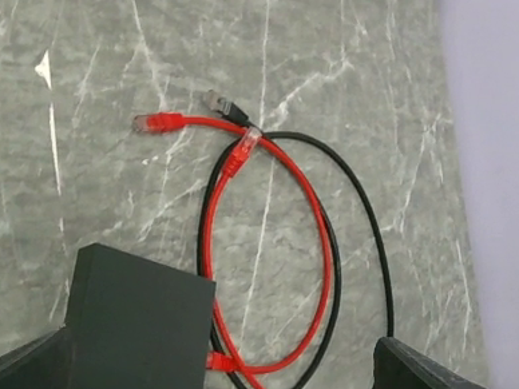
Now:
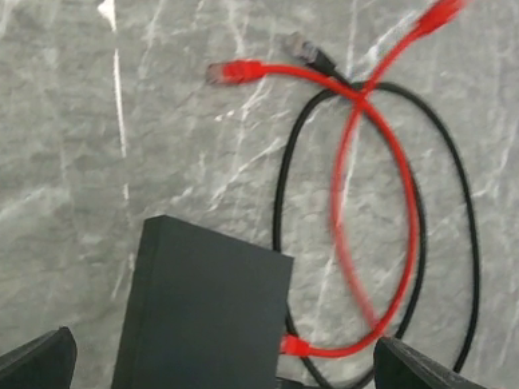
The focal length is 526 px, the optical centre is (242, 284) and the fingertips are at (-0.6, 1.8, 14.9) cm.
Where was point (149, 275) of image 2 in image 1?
[84, 296]
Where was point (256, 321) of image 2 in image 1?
[184, 338]
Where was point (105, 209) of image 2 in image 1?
[42, 239]
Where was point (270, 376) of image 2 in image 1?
out of view
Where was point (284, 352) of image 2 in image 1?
[210, 367]
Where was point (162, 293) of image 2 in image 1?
[96, 312]
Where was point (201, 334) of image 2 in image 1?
[132, 349]
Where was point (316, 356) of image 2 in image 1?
[242, 372]
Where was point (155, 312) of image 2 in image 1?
[90, 328]
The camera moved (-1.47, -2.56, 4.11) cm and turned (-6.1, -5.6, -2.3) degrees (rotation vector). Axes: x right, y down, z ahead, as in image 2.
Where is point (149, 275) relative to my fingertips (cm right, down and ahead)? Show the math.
Same point in image 1: (84, 296)
Lens distortion: small
Corrected for the turn = (84, 296) rotated by (6.1, 5.6, 2.3) degrees = (139, 235)
Disparity in y = 235 - 275 = -40 px
Pixels from centre = 235 - 284 = -49 px
Depth = (focal length · move down - pixels from centre · move ahead) / disparity = (526 · (-2.56) - (-49) · 4.11) / (-40) = (-1346.56 - (-201.39)) / (-40) = -1145.17 / (-40) = 28.6 cm
Right of the camera = (x - centre x) · depth / focal length = (149 - 242) · 28.6 / 526 = -5.1 cm
Down from the camera = (y - centre y) · depth / focal length = (275 - 284) · 28.6 / 526 = -0.5 cm
Offset = (right, down, depth) - fingertips = (-5.1, -0.5, 28.6) - (-0.6, 1.8, 14.9) = (-4.5, -2.3, 13.7) cm
Between the fingers? no
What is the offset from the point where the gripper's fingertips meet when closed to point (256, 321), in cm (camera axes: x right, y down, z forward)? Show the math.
Same point in image 1: (184, 338)
Lens distortion: small
Corrected for the turn = (184, 338) rotated by (6.1, 5.6, 2.3) degrees = (235, 280)
Disparity in y = 280 - 321 = -41 px
Pixels from centre = 280 - 284 = -4 px
Depth = (focal length · move down - pixels from centre · move ahead) / disparity = (526 · (-2.56) - (-4) · 4.11) / (-41) = (-1346.56 - (-16.44)) / (-41) = -1330.12 / (-41) = 32.4 cm
Right of the camera = (x - centre x) · depth / focal length = (256 - 242) · 32.4 / 526 = 0.9 cm
Down from the camera = (y - centre y) · depth / focal length = (321 - 284) · 32.4 / 526 = 2.3 cm
Offset = (right, down, depth) - fingertips = (0.9, 2.3, 32.4) - (-0.6, 1.8, 14.9) = (1.5, 0.5, 17.5) cm
Between the fingers? no
